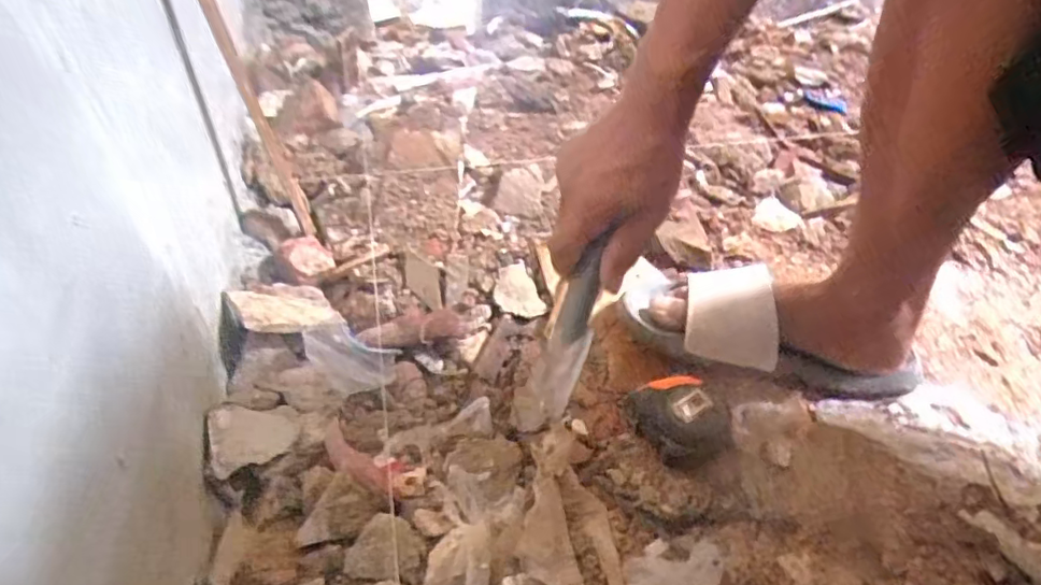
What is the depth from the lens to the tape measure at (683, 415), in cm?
49.3
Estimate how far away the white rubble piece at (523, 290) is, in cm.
62.5
